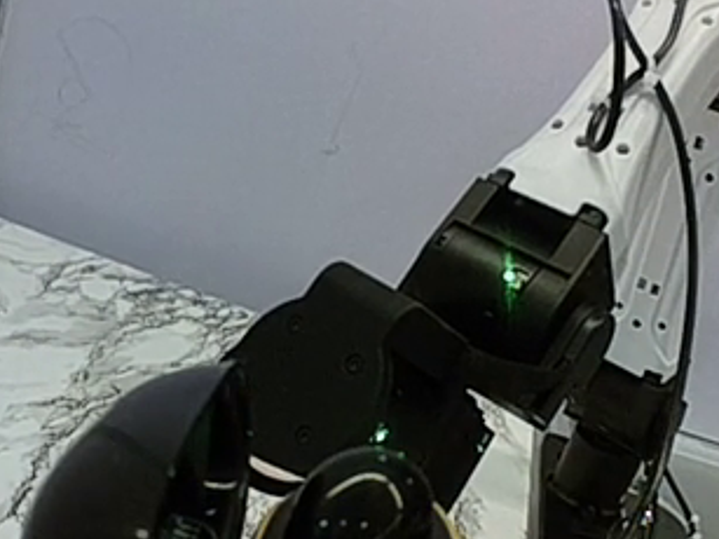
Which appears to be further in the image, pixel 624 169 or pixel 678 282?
pixel 678 282

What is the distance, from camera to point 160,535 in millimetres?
73

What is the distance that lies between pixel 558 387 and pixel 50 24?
2.525 ft

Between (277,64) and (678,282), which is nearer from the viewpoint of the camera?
(678,282)

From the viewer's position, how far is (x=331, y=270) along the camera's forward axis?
0.265 meters

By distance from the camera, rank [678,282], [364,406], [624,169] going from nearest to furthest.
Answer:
1. [364,406]
2. [624,169]
3. [678,282]

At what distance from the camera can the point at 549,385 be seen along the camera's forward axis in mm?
302

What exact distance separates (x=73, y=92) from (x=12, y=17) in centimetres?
12.9

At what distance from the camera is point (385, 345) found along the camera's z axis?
24.7cm

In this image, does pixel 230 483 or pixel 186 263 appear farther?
pixel 186 263

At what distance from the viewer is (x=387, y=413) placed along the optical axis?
0.251 m

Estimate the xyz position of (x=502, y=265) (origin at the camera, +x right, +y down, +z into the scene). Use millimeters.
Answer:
(58, -1, 317)

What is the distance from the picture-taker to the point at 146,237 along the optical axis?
880 mm

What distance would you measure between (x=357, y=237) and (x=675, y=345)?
0.386 meters

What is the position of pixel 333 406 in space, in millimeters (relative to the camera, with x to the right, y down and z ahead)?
(-8, 42, 242)

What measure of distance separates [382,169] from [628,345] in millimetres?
363

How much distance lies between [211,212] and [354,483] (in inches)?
31.07

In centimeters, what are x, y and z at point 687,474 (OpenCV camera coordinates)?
(31.9, 20.1, 71.0)

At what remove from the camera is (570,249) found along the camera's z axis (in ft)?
1.023

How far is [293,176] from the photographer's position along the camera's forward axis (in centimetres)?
82.4

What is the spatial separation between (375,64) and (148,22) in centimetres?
25.9

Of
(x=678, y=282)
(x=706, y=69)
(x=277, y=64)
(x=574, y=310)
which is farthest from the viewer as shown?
(x=277, y=64)

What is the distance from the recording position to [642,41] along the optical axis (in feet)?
1.197
